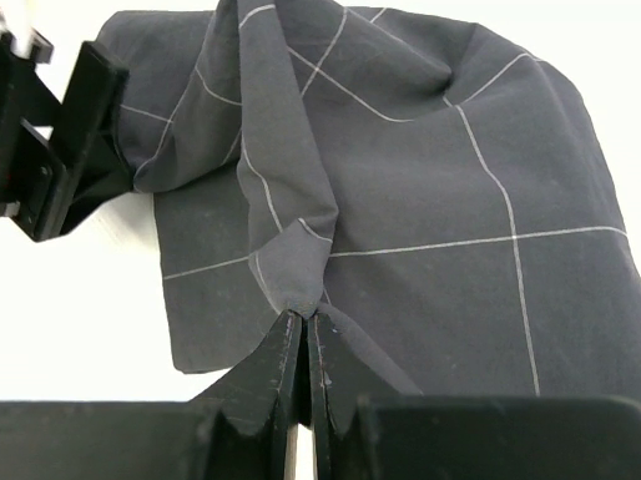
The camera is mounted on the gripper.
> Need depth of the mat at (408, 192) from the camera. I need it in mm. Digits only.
209
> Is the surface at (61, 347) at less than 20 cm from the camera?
no
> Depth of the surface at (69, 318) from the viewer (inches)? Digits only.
12.0
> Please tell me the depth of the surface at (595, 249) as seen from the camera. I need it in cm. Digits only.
20.2
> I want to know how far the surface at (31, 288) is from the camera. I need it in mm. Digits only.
313
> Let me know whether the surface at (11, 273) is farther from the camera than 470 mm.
no
